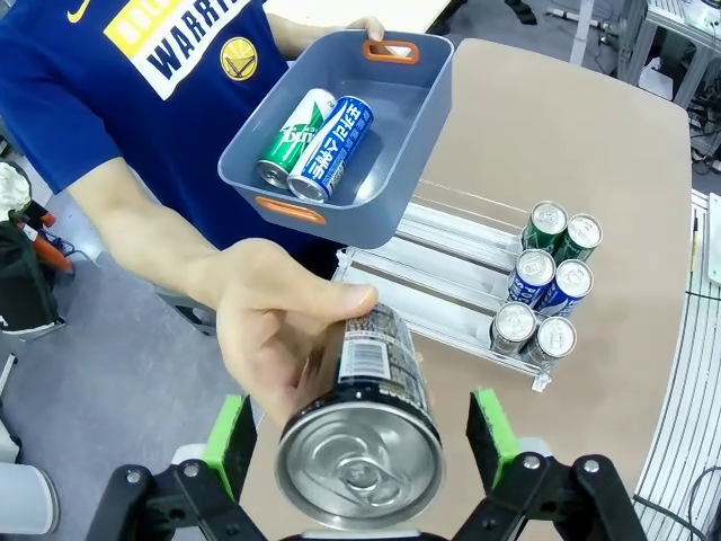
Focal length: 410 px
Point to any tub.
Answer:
(423, 135)
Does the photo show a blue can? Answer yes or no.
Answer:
yes
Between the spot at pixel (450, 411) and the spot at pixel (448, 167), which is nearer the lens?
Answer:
the spot at pixel (450, 411)
